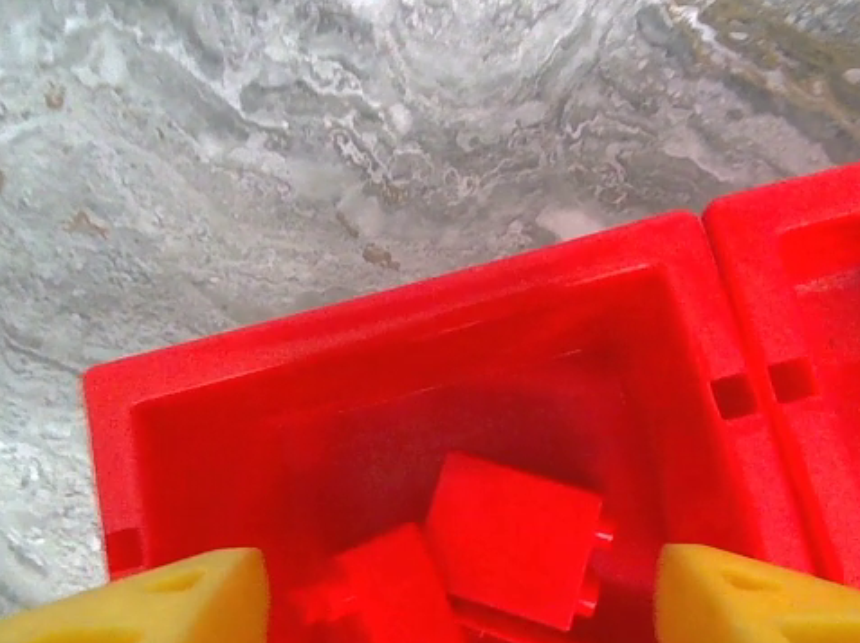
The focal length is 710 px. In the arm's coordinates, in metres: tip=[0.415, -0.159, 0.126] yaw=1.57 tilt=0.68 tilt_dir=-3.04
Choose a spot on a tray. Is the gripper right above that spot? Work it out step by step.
Tray: pixel (404, 298)
Going straight down, the gripper lands at: (484, 543)
Offset right in the image ≈ -0.012 m
Offset up in the image ≈ 0.047 m
Image right, in the arm's axes = (cos(yaw), sin(yaw)) = (cos(1.57), sin(1.57)) = (0.001, 1.000)
Image up, in the arm's axes = (-sin(yaw), cos(yaw)) = (-1.000, 0.001)
Move = offset right × image right + offset up × image up = -0.012 × (0.001, 1.000) + 0.047 × (-1.000, 0.001) = (-0.047, -0.012) m
Target = tip + move = (0.415, -0.159) + (-0.047, -0.012) = (0.368, -0.171) m
Length of the move = √((-0.047)² + (-0.012)²) = 0.049 m
Lined up (within 0.02 m)? 0.049 ≥ 0.02, so no
